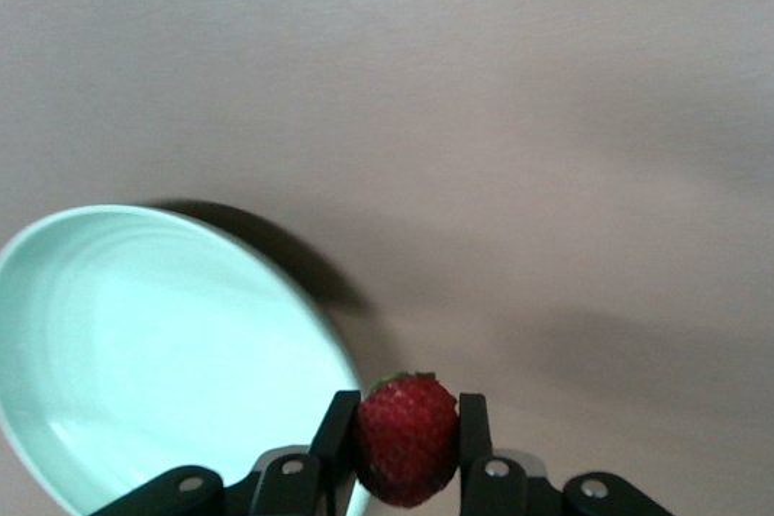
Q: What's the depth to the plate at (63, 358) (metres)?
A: It's about 0.282 metres away.
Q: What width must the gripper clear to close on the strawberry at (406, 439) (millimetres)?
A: I'd say 25 millimetres.
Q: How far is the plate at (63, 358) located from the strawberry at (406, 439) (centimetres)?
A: Looks like 23.9 centimetres.
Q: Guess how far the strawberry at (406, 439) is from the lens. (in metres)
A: Roughly 0.131 metres.
